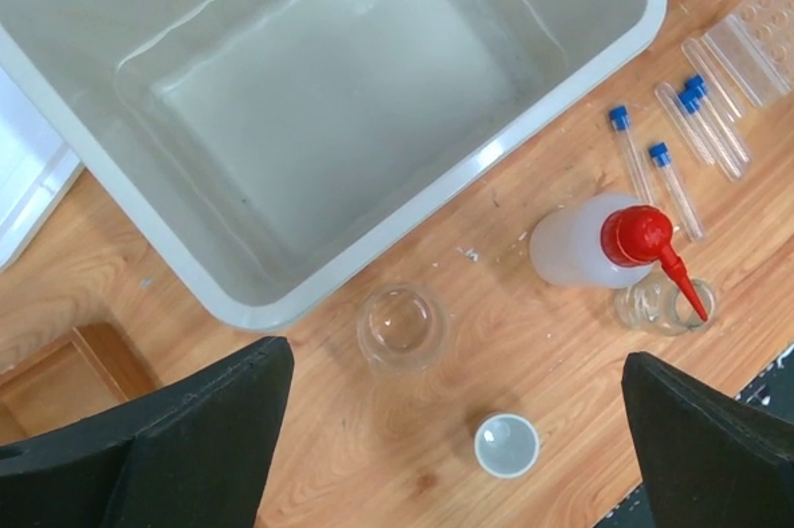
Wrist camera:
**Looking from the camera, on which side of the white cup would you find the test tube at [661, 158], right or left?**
Right.

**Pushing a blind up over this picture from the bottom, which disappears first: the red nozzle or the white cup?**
The white cup.

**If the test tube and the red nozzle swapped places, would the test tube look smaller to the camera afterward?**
No.

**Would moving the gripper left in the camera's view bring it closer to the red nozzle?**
No.

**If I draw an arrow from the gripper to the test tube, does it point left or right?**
Right.

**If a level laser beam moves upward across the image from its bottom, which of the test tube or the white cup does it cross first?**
The white cup.

